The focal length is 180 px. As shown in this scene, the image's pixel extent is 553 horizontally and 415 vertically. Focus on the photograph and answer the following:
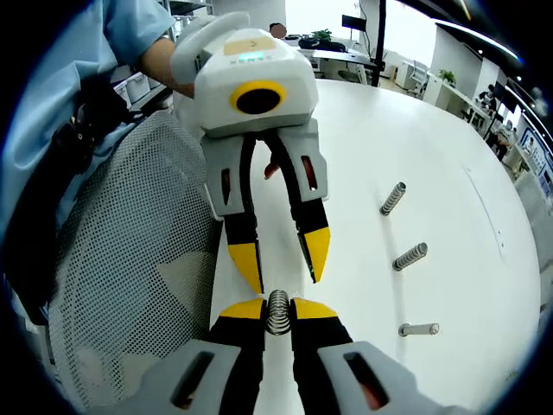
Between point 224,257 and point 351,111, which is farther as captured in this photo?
point 351,111

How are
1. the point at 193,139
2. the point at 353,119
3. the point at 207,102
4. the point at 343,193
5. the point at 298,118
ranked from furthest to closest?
1. the point at 353,119
2. the point at 343,193
3. the point at 193,139
4. the point at 298,118
5. the point at 207,102

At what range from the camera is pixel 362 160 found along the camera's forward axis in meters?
0.290

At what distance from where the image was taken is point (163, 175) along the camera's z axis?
0.644ft

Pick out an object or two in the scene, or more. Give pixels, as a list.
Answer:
- mesh chair (139, 260)

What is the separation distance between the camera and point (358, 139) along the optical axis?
1.065 ft

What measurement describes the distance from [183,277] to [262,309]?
156 mm

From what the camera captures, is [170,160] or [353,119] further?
[353,119]

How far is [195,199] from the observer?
0.799 feet

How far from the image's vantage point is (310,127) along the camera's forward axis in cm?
12.3

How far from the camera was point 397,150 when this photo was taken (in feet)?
1.017

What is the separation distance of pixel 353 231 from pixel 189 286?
22.1cm

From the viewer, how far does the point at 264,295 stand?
183 millimetres

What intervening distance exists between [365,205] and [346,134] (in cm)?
18.1

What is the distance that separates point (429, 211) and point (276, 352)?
0.301 meters

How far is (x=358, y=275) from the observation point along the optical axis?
18.9 cm

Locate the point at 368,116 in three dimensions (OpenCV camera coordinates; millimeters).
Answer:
(231, -256, 386)

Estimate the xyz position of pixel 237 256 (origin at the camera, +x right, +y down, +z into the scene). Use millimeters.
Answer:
(-33, 32, 134)
